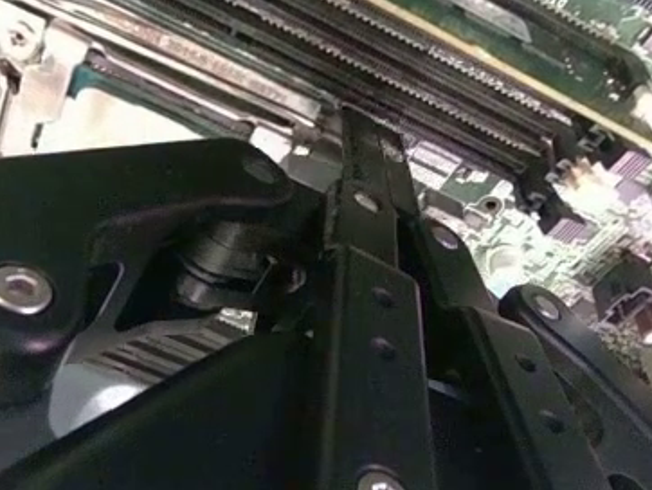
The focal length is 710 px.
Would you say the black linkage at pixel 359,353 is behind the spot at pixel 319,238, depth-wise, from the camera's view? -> No
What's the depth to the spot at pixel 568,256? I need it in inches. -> It's 7.2 in away.
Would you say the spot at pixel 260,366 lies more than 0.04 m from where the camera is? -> Yes
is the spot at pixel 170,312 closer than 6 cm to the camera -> No
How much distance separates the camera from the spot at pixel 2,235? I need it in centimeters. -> Somewhere near 7.4 cm.
